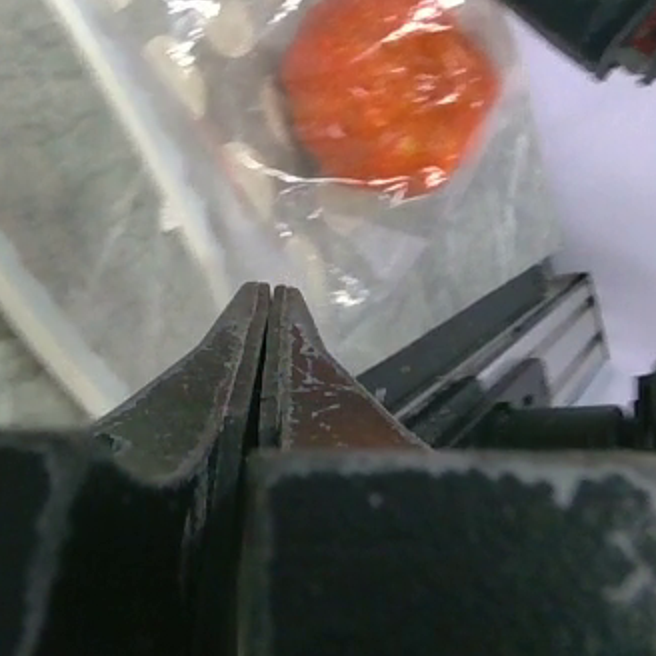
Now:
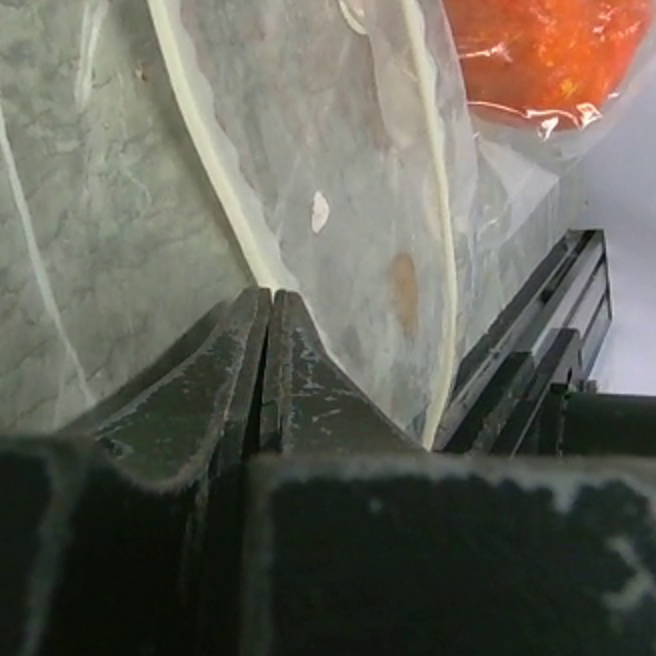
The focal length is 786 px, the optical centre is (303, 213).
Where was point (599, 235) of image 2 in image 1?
[586, 277]
